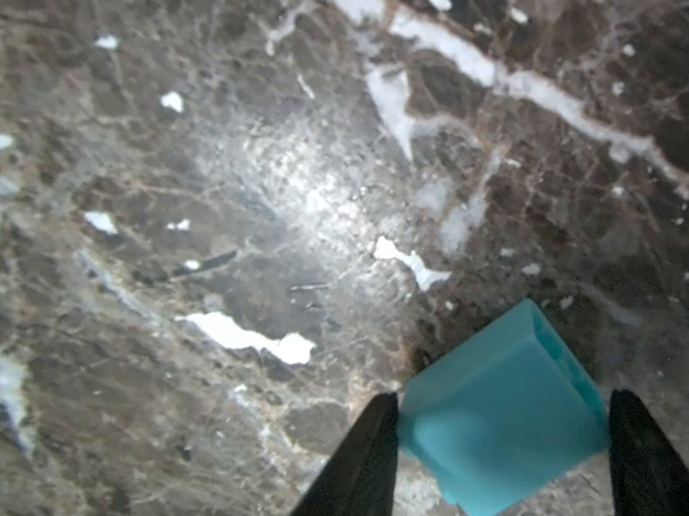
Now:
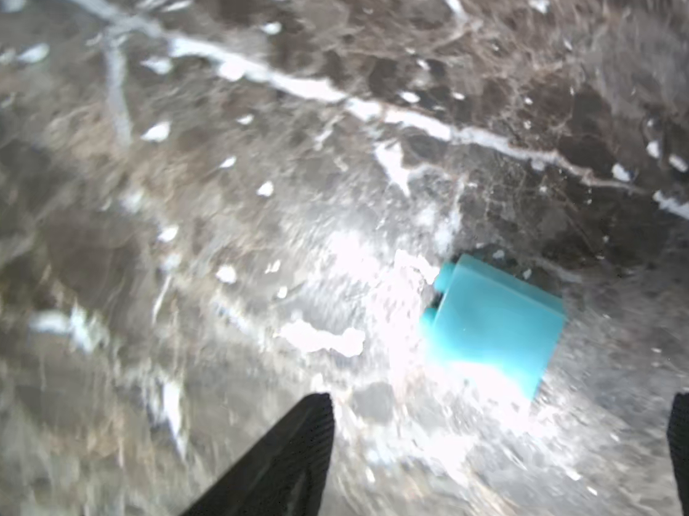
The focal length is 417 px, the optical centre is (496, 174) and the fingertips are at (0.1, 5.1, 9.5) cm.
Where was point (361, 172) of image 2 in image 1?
[339, 106]
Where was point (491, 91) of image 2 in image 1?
[573, 21]
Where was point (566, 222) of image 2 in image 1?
[638, 244]
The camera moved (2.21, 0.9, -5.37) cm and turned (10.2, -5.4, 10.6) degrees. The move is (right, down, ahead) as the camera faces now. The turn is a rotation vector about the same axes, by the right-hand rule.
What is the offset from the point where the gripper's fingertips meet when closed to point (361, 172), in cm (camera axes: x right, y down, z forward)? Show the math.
Match in image 1: (339, 106)
Lens distortion: small
Without the rotation = (339, 106) rotated by (-10.2, 5.4, -10.6) degrees = (381, 207)
Parallax in y = 207 - 172 = 35 px
Pixels from centre = 207 - 174 = 33 px
Depth = (focal length × move down - pixels from centre × move ahead) / parallax = (417 × 0.9 - 33 × (-5.37)) / 35 = (375.3 - (-177.21)) / 35 = 552.51 / 35 = 15.8 cm
Right of the camera = (x - centre x) × depth / focal length = (361 - 496) × 15.8 / 417 = -5.1 cm
Down from the camera = (y - centre y) × depth / focal length = (172 - 174) × 15.8 / 417 = -0.1 cm
From the fingertips = (right, down, depth) - fingertips = (-5.1, -0.1, 15.8) - (0.1, 5.1, 9.5) = (-5.2, -5.2, 6.3) cm
Between the fingers? no
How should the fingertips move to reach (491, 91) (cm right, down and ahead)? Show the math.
Match in image 1: (573, 21)
Lens distortion: small
Without the rotation = (573, 21) rotated by (-10.2, 5.4, -10.6) degrees = (587, 84)
Parallax in x = 587 - 491 = 96 px
Pixels from centre = 587 - 496 = 91 px
Depth = (focal length × move right - pixels from centre × move ahead) / parallax = (417 × 2.21 - 91 × (-5.37)) / 96 = (921.57 - (-488.67)) / 96 = 1410.24 / 96 = 14.7 cm
Right of the camera ≈ -0.2 cm
Down from the camera ≈ -2.7 cm
From the fingertips = (right, down, depth) - fingertips = (-0.2, -2.7, 14.7) - (0.1, 5.1, 9.5) = (-0.3, -7.8, 5.2) cm
Between the fingers? no
